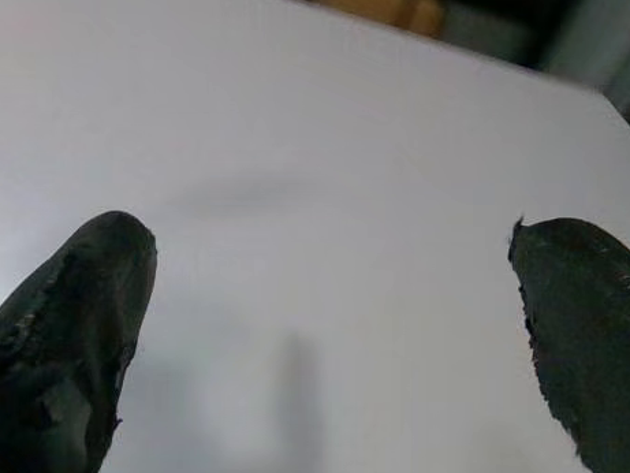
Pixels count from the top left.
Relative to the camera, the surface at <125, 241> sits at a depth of 3.6 inches.
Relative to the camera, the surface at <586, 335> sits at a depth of 3.1 inches.
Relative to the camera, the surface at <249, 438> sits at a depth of 8.9 inches.
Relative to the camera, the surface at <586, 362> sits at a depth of 3.2 inches.
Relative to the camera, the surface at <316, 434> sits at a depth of 9.2 inches.
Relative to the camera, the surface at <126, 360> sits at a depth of 3.5 inches.
